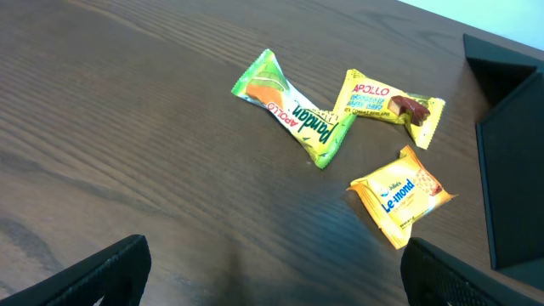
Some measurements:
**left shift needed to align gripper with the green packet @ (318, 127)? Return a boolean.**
False

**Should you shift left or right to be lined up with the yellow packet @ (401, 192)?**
Easy: right.

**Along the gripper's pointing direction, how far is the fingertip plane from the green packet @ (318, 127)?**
Approximately 15.6 centimetres.

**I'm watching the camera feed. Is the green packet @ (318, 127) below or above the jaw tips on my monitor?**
In the image, the green packet @ (318, 127) is above the jaw tips.

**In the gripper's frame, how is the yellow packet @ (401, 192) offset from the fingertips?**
Move 10.1 centimetres to the right, 5.2 centimetres down and 11.2 centimetres forward.

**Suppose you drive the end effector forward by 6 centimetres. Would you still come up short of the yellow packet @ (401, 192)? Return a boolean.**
True

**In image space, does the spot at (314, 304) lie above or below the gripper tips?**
In the image, the spot at (314, 304) is below the gripper tips.

